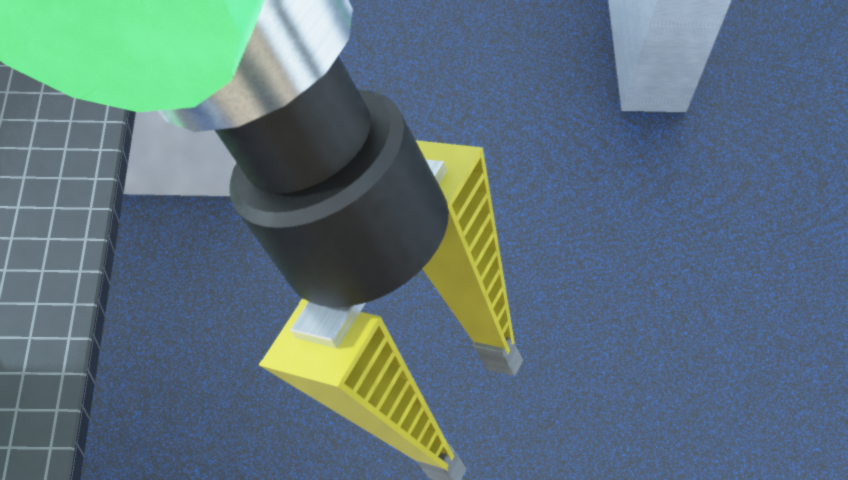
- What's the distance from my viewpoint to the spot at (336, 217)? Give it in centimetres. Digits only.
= 38.4
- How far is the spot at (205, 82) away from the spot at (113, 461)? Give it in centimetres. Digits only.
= 139.1
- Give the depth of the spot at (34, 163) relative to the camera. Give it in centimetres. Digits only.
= 87.9
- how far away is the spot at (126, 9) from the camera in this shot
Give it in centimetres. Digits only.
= 30.1
